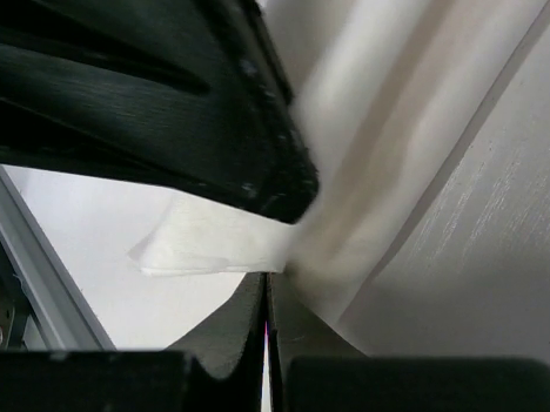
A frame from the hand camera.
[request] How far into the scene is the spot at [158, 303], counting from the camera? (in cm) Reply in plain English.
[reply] From the viewpoint of this photo, the spot at [158, 303] is 20.8 cm away.
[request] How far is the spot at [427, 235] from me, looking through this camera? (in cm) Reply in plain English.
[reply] From the lens, the spot at [427, 235] is about 12.2 cm away.
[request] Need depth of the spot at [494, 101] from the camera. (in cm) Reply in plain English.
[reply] The spot at [494, 101] has a depth from the camera of 11.1 cm.
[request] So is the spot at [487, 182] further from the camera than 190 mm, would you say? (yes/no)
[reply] No
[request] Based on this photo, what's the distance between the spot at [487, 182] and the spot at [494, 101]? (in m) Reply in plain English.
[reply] Going straight from the spot at [487, 182] to the spot at [494, 101] covers 0.020 m.
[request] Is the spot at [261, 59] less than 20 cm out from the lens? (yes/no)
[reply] Yes
